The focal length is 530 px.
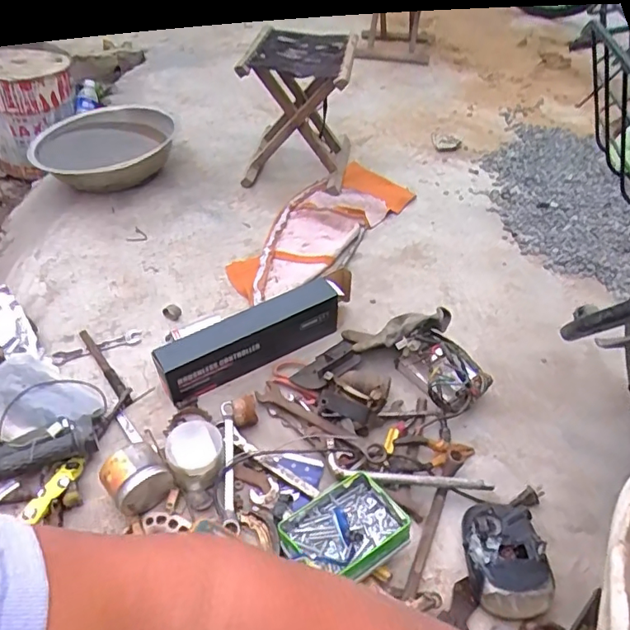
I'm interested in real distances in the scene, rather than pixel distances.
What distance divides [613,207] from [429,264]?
1.636ft

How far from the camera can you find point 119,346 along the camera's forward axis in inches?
39.13

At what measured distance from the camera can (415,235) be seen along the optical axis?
121.5cm

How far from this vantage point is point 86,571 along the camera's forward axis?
0.198m

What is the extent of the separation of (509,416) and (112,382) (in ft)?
2.265

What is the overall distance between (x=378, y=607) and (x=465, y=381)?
63.5 cm

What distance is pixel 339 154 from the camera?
1357mm

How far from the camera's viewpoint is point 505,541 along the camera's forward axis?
2.354 ft

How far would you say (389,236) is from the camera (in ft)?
3.981

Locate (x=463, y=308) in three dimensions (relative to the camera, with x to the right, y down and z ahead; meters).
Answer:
(0.300, -0.012, 1.068)

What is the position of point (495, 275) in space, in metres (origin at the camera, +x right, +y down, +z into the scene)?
(0.386, -0.084, 1.136)

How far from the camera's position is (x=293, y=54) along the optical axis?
1209 mm

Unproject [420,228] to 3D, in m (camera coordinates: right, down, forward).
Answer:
(0.246, -0.200, 1.231)

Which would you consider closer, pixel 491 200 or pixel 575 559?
pixel 575 559

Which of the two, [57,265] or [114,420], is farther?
[57,265]

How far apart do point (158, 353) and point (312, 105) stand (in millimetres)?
678

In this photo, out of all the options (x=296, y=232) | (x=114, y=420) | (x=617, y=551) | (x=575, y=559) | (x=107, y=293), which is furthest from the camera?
(x=296, y=232)

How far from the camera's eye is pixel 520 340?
102.1cm

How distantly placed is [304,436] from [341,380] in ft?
0.419

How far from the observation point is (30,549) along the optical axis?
18.5 cm

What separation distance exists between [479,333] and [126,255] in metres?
0.751

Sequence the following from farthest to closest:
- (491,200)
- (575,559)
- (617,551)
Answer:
1. (491,200)
2. (575,559)
3. (617,551)

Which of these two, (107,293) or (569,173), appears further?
(569,173)
